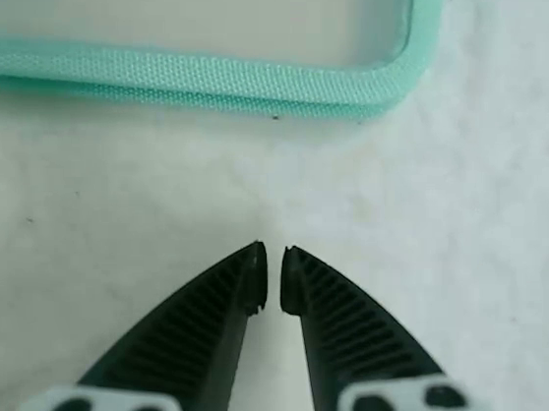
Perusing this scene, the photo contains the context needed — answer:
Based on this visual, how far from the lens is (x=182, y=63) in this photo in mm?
160

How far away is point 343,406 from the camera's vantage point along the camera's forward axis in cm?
7.6

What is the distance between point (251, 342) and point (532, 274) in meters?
0.111

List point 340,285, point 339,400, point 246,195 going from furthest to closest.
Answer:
point 246,195 > point 340,285 > point 339,400

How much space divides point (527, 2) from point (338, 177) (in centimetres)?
11.3

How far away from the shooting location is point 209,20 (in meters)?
0.181

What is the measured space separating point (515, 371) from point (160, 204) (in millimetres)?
147

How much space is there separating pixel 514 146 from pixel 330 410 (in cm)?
14.2

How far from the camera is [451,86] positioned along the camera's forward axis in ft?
0.587

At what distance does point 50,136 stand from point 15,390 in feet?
0.303

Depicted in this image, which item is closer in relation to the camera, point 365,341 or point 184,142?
point 365,341

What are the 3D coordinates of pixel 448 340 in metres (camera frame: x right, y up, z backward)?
(0.066, -0.051, -0.165)

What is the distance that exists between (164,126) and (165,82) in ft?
0.069

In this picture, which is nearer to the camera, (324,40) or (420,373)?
(420,373)

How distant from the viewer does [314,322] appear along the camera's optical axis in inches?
4.12

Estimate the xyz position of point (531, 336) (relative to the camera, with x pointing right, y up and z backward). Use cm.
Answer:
(9.8, -5.0, -16.4)

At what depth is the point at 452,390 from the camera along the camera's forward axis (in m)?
0.078

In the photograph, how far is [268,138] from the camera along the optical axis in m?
0.174

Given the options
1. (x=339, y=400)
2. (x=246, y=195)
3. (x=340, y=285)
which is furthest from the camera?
(x=246, y=195)

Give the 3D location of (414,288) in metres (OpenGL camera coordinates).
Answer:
(0.054, -0.032, -0.167)

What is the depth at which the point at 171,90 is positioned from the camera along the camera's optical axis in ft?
0.546

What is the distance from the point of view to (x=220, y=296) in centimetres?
11.5

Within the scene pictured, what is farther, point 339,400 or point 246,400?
point 246,400
